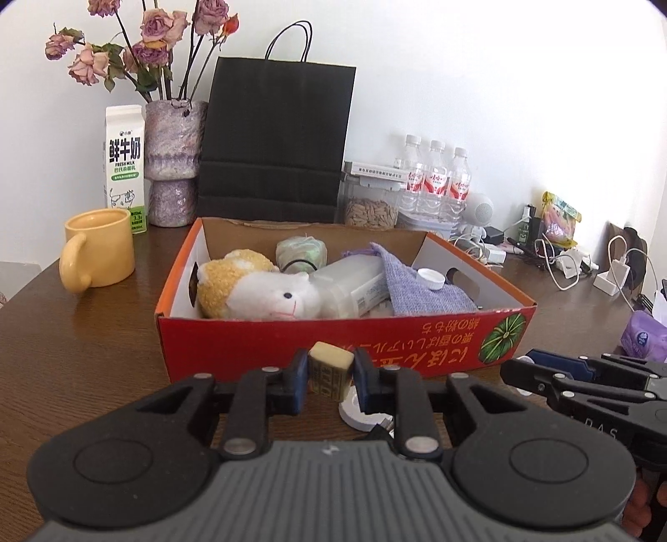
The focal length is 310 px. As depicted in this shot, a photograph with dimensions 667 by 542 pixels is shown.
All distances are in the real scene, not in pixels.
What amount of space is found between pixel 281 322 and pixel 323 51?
0.598 metres

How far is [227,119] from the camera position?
46.7 cm

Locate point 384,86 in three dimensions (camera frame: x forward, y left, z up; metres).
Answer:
(0.570, -0.114, 0.411)

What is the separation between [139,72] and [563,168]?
3.589 ft

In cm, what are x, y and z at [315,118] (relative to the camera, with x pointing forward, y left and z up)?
(48.7, 2.7, 27.5)

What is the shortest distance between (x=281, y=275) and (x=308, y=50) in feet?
1.570

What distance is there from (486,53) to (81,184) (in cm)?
103.0

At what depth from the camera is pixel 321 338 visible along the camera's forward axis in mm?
197

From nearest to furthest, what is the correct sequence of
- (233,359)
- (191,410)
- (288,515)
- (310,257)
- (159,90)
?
(288,515), (191,410), (233,359), (310,257), (159,90)

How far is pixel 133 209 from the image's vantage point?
456mm

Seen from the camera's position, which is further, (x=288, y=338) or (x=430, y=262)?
(x=430, y=262)

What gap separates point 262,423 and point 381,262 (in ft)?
0.825

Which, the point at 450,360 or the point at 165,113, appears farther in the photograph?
the point at 165,113

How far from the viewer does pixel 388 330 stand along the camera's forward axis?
20.9 cm

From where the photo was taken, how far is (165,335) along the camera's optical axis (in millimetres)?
168

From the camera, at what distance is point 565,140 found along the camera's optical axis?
2.192 ft

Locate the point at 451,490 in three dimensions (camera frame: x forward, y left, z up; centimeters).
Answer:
(4.4, -2.2, -3.9)

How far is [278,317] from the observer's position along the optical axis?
23.9cm

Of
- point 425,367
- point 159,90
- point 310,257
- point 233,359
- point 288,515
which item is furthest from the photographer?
point 159,90

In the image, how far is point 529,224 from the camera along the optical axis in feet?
2.354

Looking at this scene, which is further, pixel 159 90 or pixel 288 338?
pixel 159 90

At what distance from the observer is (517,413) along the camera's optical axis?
65mm

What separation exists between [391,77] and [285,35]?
9.49 inches
